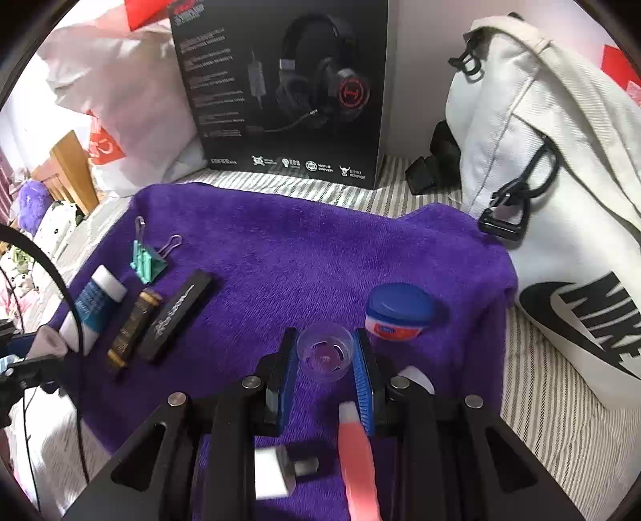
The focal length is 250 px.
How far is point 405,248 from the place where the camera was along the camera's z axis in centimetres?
15.4

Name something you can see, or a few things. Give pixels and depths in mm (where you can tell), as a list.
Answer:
- small clear round cup (325, 354)
- towel (301, 248): 179 mm
- pink tube (357, 453): 97 mm
- blue-lidded jar (401, 312): 120 mm
- white charger (272, 470): 81 mm
- white Nike bag (560, 200)

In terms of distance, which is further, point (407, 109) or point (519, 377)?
point (407, 109)

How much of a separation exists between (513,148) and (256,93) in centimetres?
21.1

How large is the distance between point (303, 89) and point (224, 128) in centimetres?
10.4

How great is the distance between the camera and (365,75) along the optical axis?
0.143 m

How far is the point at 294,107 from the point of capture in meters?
0.183

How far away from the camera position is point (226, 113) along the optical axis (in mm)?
201

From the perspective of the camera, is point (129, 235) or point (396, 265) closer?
point (396, 265)

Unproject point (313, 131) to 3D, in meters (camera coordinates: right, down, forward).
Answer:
(-0.012, -0.130, 0.199)

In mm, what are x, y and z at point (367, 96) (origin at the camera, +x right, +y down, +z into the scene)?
(33, -141, 158)

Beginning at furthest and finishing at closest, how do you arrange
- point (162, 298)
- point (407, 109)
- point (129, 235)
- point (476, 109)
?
1. point (407, 109)
2. point (129, 235)
3. point (162, 298)
4. point (476, 109)

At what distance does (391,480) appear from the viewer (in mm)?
94

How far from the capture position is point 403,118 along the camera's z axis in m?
0.239

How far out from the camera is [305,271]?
0.564 feet

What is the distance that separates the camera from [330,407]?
12.2cm

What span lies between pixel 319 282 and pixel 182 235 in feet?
0.461

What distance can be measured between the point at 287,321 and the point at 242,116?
0.203 m
